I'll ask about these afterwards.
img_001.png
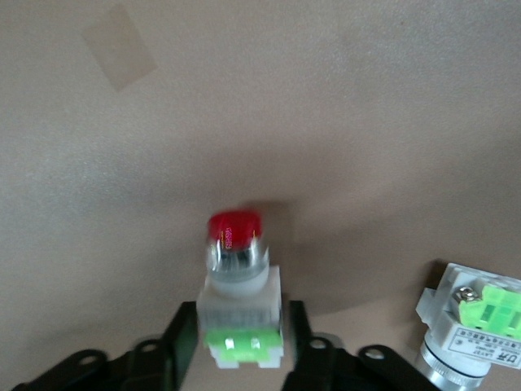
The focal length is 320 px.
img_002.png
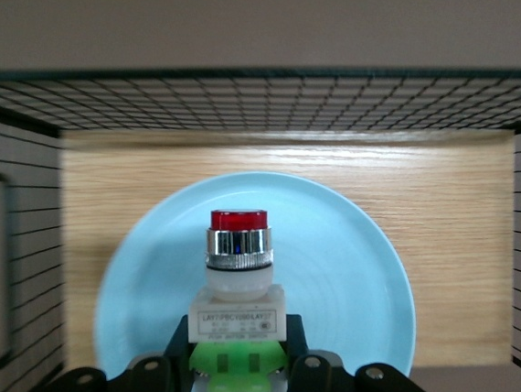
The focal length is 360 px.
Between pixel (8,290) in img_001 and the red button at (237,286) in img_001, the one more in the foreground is the red button at (237,286) in img_001.
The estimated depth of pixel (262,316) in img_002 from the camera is 0.130 m.
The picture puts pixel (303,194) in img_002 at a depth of 0.206 m.
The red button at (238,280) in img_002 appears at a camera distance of 0.128 m.
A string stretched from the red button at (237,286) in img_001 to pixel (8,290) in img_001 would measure 0.138 m.
